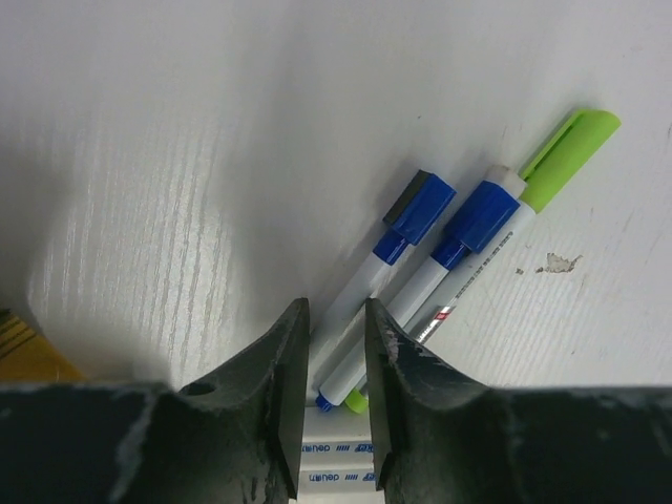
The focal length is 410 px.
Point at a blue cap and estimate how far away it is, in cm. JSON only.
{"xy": [488, 207], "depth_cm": 13.8}
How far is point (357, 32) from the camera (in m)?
0.127
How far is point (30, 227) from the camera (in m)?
0.127
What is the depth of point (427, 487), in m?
0.049
